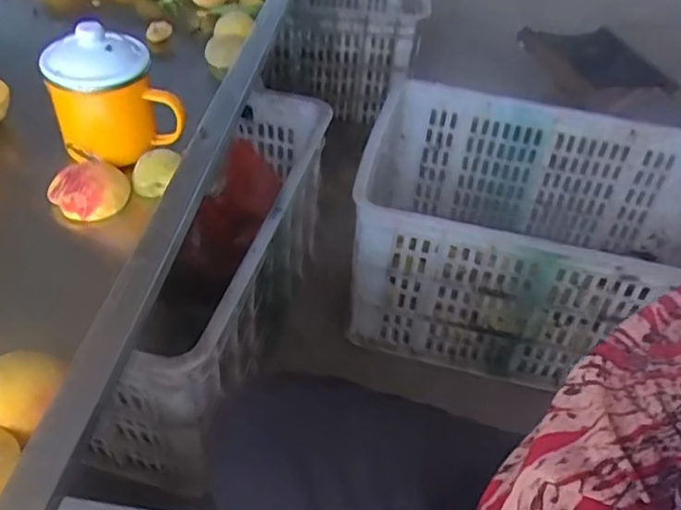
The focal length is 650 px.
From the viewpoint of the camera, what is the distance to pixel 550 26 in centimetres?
150.8

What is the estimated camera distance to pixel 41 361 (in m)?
0.420

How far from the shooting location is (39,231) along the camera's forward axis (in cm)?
60.5

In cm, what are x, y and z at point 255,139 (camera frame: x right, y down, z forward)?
(-14.1, -19.3, 107.5)

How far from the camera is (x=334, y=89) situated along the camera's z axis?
1.458 m

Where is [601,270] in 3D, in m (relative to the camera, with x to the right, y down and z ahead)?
(0.319, 0.019, 0.788)

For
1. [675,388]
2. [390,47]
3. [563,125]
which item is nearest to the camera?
[675,388]

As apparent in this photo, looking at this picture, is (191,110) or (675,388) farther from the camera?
(191,110)

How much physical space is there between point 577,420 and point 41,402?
0.320m

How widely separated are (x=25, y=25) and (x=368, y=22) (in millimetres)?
696

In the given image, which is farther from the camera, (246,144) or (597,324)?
(246,144)

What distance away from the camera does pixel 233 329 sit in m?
0.760

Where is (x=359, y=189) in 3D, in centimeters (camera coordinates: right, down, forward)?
(2.5, -8.8, 86.7)

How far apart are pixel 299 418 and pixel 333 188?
95.1 centimetres

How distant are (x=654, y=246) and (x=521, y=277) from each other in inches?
16.74

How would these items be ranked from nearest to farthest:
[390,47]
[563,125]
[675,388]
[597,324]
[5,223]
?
1. [675,388]
2. [5,223]
3. [597,324]
4. [563,125]
5. [390,47]

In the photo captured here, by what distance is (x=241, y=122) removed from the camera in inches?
41.57

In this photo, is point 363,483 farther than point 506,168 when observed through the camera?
No

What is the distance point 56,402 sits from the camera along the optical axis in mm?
375

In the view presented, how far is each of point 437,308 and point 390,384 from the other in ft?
0.544

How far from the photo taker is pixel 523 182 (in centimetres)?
111.5

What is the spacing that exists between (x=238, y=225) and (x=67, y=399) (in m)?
0.614

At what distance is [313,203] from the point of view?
106.3 centimetres
